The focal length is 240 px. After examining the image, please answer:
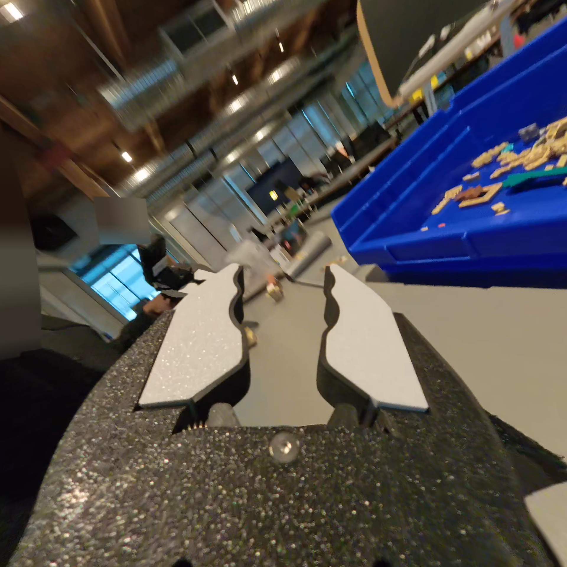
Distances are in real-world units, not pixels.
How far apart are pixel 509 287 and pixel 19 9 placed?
2.933 metres

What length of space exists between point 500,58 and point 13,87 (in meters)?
5.260

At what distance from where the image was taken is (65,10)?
6.275ft

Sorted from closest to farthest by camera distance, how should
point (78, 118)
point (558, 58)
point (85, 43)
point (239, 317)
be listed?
point (239, 317)
point (558, 58)
point (85, 43)
point (78, 118)

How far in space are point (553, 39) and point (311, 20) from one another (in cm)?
590.6

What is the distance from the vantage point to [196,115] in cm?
445.0

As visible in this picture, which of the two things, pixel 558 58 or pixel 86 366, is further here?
pixel 86 366

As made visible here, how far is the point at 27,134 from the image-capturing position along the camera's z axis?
7.815 feet

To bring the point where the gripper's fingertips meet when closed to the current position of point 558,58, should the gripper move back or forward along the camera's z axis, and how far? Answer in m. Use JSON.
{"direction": "forward", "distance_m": 0.115}

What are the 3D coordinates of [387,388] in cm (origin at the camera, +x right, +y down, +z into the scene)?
(2.9, 2.9, 6.6)

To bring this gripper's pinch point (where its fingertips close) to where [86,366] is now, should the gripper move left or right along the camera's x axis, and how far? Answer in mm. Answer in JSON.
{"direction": "left", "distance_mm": 288}

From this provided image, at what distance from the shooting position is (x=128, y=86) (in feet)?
7.565

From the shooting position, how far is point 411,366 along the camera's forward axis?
2.83 inches

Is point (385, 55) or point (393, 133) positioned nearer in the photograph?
point (385, 55)

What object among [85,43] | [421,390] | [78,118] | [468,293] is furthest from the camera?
[78,118]

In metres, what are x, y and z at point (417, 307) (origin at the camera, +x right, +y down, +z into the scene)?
(0.122, 0.022, 0.217)

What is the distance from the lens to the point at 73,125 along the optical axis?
2729 millimetres

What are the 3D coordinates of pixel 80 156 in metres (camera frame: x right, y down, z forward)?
(-2.622, -1.645, 3.072)

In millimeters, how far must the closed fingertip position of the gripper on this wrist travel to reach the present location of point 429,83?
609

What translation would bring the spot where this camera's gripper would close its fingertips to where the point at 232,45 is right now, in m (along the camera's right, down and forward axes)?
(-0.571, -2.641, 2.507)

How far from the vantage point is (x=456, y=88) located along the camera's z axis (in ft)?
12.180

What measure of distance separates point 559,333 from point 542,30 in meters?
5.264

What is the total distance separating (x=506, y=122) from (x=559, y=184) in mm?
180

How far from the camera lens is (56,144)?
2.614 m

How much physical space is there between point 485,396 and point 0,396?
0.410m

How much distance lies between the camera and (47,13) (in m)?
1.671

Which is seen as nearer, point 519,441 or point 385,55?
point 519,441
